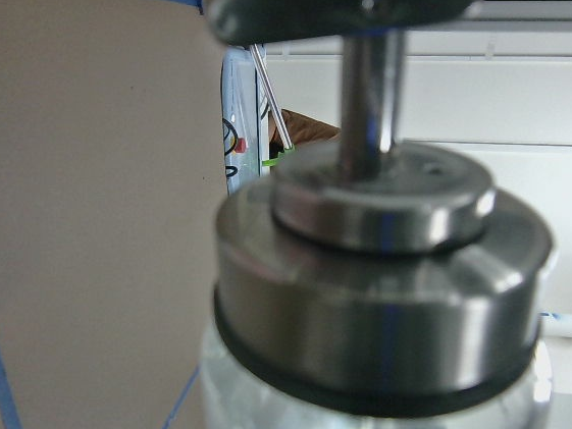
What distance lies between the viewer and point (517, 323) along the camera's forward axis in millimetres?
251

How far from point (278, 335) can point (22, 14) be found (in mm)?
223

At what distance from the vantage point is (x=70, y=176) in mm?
313

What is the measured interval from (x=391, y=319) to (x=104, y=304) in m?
0.24

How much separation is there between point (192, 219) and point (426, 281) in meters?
0.35

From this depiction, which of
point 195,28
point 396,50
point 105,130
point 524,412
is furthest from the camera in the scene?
point 195,28

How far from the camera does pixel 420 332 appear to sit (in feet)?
0.67

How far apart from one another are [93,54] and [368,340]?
26.8 cm

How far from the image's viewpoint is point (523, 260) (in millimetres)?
295

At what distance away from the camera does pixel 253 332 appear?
0.758ft

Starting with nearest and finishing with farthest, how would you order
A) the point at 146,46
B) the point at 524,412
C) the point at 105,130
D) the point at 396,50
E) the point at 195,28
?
the point at 396,50, the point at 524,412, the point at 105,130, the point at 146,46, the point at 195,28

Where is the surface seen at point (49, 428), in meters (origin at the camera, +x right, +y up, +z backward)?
(-0.150, -0.136, -0.301)

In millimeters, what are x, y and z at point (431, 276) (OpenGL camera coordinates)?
(68, -29, -217)

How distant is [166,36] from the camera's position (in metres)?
0.44

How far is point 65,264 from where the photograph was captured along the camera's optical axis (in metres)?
0.31

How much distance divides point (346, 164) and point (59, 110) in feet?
0.61

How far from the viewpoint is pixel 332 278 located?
20.9 centimetres

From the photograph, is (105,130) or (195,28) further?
(195,28)

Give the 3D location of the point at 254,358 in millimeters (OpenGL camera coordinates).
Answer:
(-16, -71, -233)

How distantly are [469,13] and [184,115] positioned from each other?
0.35 metres

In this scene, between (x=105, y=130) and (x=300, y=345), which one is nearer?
(x=300, y=345)

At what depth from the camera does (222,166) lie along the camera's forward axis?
612 mm

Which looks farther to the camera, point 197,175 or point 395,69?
point 197,175
